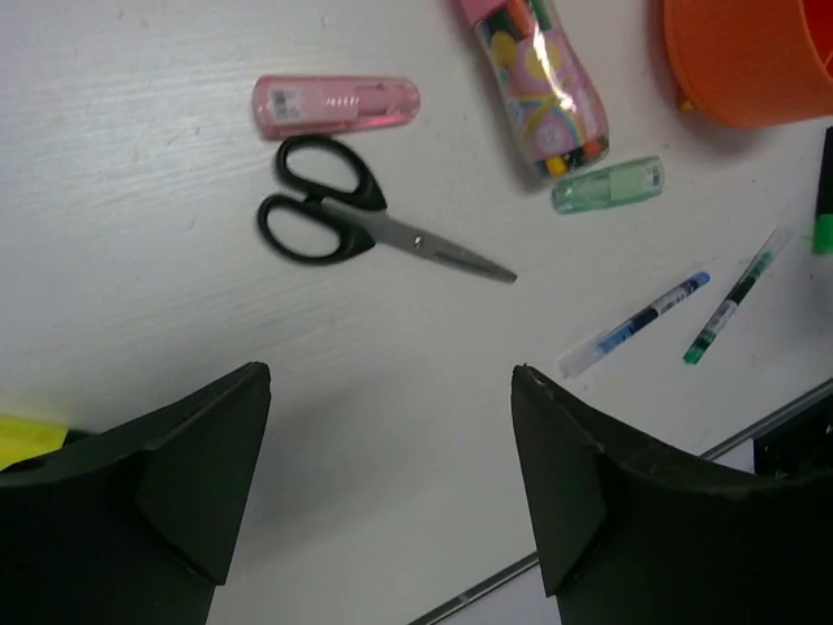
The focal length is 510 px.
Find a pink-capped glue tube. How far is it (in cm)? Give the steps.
Position in the image: (293, 104)
Edge pixels: (253, 107), (418, 107)
Size in the image = 418 - 253 = 165 px
Real size ~ 8.5 cm
Distance from the camera = focal length * real size / size in the image = 510 * 8.5 / 165 = 26.3 cm
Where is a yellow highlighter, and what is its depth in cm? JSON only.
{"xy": [24, 439], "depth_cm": 21.6}
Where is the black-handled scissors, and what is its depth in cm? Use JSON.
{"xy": [354, 214], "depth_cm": 26.7}
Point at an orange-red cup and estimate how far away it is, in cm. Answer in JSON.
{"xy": [750, 59], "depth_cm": 28.4}
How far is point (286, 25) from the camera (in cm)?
24.6
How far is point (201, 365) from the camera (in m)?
0.25
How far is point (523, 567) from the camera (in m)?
0.35
